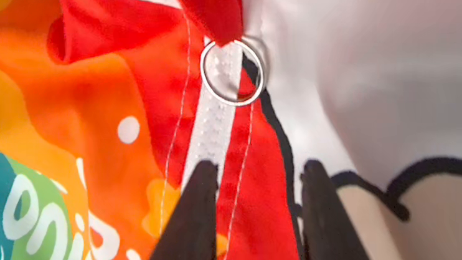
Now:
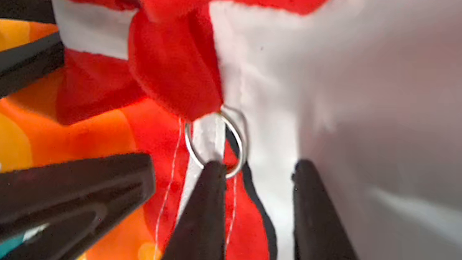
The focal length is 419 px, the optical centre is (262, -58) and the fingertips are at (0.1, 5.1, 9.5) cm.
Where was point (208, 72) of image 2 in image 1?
out of view
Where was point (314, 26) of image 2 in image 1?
out of view
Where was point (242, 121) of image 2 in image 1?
[263, 49]
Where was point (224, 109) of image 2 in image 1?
[244, 38]
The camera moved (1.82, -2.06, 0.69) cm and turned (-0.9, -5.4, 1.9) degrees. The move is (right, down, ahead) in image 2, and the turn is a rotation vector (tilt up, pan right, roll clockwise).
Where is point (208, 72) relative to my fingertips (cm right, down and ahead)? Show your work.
Match in image 1: out of view, so can't triangulate
Estimated depth ≈ 11.9 cm
Right of the camera ≈ -1.5 cm
Down from the camera ≈ 3.4 cm
From the fingertips = (right, down, depth) − fingertips = (-1.5, 3.4, 11.9) − (0.1, 5.1, 9.5) = (-1.6, -1.7, 2.4) cm
Between the fingers? no
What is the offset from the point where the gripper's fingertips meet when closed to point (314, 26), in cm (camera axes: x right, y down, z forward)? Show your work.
Match in image 1: out of view, so can't triangulate
Estimated depth ≈ 10.4 cm
Right of the camera ≈ 1.3 cm
Down from the camera ≈ 1.9 cm
From the fingertips = (right, down, depth) − fingertips = (1.3, 1.9, 10.4) − (0.1, 5.1, 9.5) = (1.2, -3.2, 0.9) cm
Between the fingers? no
